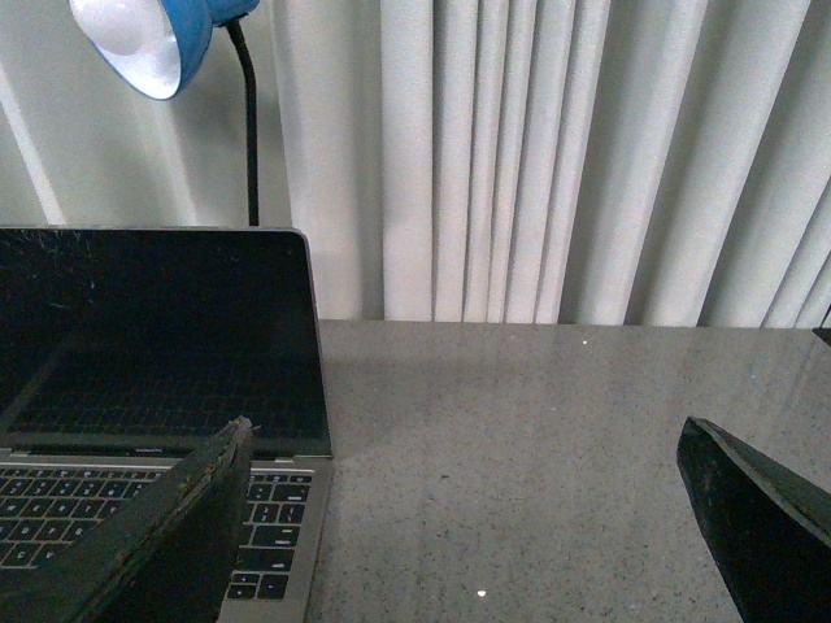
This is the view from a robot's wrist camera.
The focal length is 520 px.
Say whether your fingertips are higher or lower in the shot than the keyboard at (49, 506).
higher
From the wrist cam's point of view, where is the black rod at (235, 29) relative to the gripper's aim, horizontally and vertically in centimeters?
15.8 cm left, 6.5 cm up
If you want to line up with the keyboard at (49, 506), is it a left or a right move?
left
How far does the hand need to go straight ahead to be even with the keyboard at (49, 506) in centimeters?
18.5 cm
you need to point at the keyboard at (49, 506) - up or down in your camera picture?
down
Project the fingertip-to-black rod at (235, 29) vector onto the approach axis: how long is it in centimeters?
40.7 cm
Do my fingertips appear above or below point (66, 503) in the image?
above
